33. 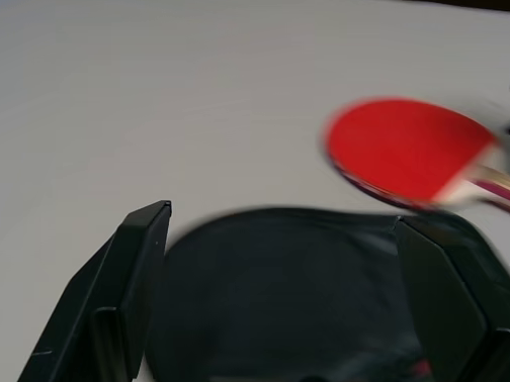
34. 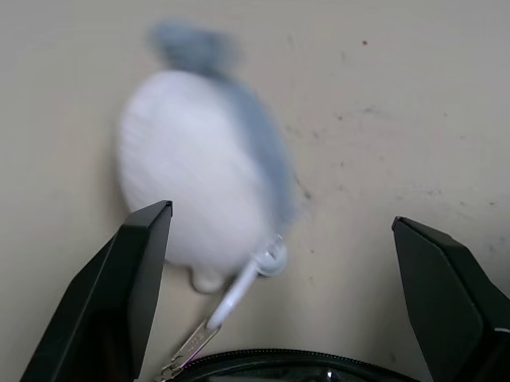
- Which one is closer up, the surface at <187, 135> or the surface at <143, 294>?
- The surface at <143, 294>
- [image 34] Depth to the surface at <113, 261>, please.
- 89 mm
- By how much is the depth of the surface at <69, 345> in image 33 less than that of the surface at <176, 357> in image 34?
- 115 mm
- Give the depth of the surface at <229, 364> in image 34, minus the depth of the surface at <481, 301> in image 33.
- 89 mm
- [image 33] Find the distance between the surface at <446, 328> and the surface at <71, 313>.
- 84 mm
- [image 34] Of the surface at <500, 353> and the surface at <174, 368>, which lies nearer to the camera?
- The surface at <500, 353>
